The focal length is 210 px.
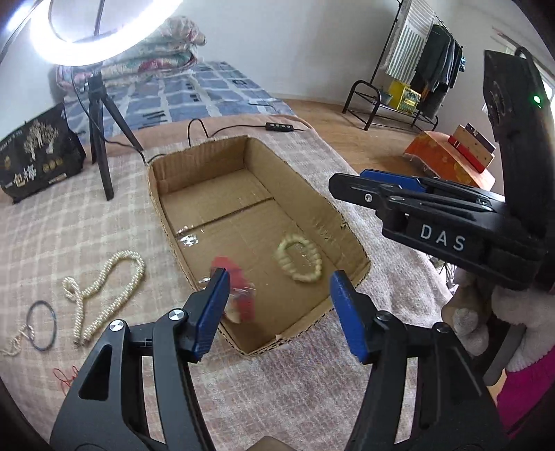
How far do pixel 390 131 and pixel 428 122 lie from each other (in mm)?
938

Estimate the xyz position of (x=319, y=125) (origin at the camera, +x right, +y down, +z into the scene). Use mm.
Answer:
(290, -660, 1393)

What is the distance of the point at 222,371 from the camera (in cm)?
16.2

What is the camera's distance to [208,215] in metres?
0.272

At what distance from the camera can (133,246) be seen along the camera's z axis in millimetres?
221

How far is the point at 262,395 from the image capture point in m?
0.153

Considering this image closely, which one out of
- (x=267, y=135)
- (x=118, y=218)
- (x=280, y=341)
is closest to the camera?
(x=280, y=341)

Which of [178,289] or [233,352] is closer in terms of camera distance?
[233,352]

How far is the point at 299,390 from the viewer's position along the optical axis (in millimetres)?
162

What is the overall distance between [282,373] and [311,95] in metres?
2.010

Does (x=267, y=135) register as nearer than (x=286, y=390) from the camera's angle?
No

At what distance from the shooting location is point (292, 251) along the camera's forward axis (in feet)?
0.863

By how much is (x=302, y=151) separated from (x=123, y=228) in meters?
0.366

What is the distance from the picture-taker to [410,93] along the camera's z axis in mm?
1499

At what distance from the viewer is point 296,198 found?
0.287 metres

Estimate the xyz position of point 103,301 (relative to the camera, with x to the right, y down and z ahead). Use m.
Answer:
(-0.199, 0.094, 0.167)

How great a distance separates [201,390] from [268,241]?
193 millimetres

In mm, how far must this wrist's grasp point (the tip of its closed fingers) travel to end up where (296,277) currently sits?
116

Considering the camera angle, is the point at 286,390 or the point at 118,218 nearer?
the point at 286,390

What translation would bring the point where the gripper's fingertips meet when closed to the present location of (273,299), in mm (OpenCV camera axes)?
(-6, 52, 88)

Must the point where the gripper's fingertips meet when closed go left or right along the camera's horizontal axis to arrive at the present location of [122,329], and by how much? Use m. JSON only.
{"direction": "left", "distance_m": 0.064}

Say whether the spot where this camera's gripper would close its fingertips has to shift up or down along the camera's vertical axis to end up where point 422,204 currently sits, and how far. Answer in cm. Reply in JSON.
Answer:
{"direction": "up", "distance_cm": 4.1}

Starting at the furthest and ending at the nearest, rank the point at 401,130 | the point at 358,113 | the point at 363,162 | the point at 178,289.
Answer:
the point at 401,130, the point at 358,113, the point at 363,162, the point at 178,289

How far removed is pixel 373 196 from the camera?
11.8 centimetres

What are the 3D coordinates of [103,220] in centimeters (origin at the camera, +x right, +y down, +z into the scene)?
(-25.2, 0.2, 23.0)

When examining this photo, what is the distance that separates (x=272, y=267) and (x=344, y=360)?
139 millimetres
